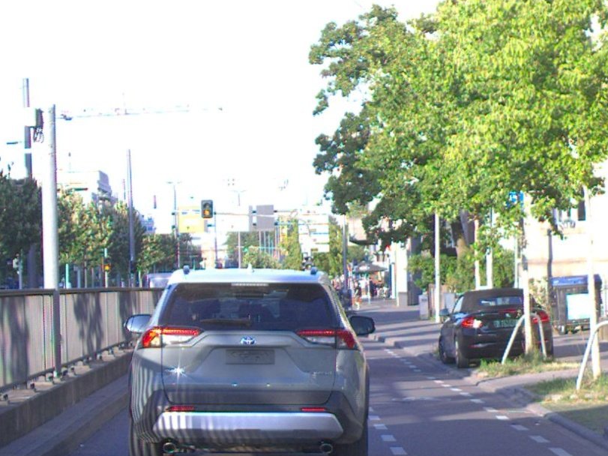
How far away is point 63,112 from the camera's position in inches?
1132

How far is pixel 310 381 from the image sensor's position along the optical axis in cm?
1870

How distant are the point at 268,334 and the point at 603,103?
15.2m

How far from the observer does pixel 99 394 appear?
94.7 ft

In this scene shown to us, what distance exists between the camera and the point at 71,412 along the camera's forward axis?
83.9ft

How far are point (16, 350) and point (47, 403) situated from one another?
3.57ft

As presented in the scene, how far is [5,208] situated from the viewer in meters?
78.4

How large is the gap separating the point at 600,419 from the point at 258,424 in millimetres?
10537

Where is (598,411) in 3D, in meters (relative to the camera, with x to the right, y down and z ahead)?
(3.44, 2.12, 29.96)

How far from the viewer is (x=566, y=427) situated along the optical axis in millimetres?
27837

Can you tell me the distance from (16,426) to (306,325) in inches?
124

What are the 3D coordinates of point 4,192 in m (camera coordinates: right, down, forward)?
(-9.18, -1.09, 78.73)

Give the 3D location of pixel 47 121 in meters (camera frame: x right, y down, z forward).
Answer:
(-2.83, -1.18, 28.49)

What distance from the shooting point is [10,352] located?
22.1m

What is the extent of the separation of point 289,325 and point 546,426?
9871 millimetres

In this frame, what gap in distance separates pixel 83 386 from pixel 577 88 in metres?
9.91

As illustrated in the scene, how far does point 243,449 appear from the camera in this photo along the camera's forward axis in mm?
18789

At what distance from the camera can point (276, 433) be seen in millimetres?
18601
